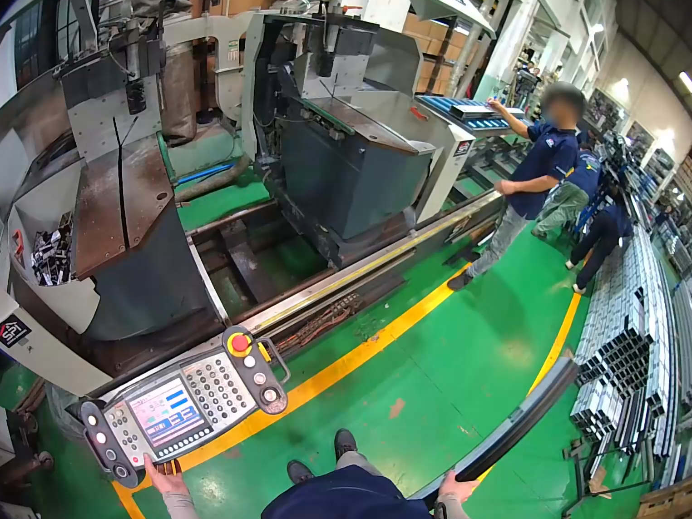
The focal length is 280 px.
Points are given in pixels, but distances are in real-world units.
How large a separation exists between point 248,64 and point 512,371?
2843 mm

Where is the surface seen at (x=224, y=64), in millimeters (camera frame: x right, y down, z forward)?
(-1066, -1689, 1823)

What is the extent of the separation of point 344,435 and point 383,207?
47.14 inches

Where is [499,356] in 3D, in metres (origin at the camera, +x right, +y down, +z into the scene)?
(1.214, 0.766, 1.880)

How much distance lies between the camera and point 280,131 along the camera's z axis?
1.410 meters

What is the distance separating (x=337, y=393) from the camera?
1452mm

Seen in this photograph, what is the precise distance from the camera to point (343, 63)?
3.394 feet

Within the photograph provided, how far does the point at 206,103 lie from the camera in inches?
93.39

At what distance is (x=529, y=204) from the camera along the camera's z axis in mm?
1556

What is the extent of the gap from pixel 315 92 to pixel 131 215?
0.930 metres

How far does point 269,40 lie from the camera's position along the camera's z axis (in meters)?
1.197

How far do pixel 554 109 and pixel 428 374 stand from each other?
1939mm

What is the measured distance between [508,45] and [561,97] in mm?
6861

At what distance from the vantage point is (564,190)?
283.7 centimetres

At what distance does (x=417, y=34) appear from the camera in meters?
3.672

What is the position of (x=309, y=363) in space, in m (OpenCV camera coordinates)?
(-0.220, 0.617, 1.572)

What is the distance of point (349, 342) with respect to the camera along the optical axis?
5.595ft

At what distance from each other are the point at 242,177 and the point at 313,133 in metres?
1.813
